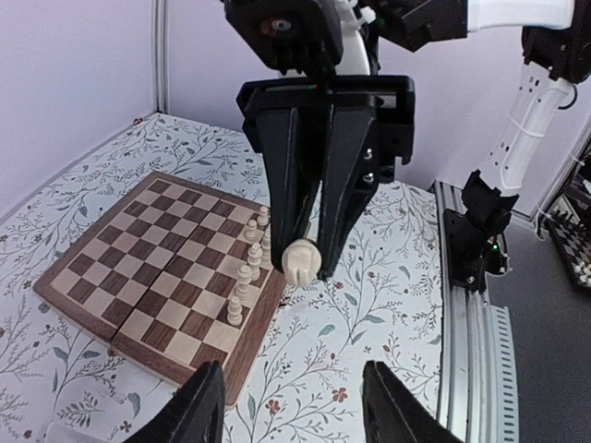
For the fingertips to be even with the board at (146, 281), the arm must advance 21.3 centimeters.
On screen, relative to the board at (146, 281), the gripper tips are lower.
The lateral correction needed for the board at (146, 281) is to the left.
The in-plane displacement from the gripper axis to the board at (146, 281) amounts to 17.5 centimeters left and 12.8 centimeters down.
